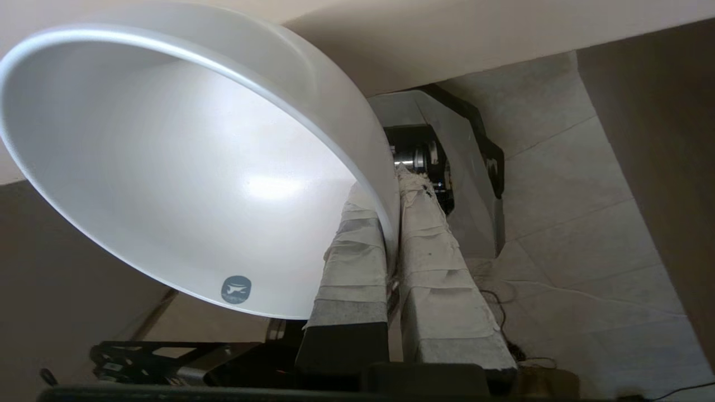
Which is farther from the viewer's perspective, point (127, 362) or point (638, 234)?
point (638, 234)

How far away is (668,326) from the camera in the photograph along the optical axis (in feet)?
4.925

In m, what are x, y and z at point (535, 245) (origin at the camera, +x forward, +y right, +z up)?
(1.416, 0.691, -0.164)

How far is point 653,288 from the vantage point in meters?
1.396

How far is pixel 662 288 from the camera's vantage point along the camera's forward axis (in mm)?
1381

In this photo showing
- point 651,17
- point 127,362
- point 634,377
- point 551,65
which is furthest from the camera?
point 634,377

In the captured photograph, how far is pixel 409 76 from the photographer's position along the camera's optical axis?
162 millimetres

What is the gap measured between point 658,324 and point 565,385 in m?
0.653

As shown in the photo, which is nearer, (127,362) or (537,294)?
(127,362)

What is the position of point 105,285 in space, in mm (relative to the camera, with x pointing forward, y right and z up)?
(1030, -723, -232)

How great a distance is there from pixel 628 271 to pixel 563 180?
510mm

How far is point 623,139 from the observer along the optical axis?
0.564 metres

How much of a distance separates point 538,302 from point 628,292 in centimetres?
33.8

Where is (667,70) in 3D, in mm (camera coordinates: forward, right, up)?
(331, 283, 123)

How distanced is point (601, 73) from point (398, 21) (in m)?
0.669

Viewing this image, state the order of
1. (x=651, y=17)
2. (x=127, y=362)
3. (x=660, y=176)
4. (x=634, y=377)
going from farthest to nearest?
(x=634, y=377)
(x=127, y=362)
(x=660, y=176)
(x=651, y=17)

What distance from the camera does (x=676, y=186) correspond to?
1.192 ft

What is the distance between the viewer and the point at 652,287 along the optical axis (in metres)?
1.394

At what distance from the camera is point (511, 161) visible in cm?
121.0

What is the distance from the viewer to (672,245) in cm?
41.3

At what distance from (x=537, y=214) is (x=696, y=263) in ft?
3.346

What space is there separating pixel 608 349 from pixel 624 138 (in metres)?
1.574

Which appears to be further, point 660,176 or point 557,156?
point 557,156
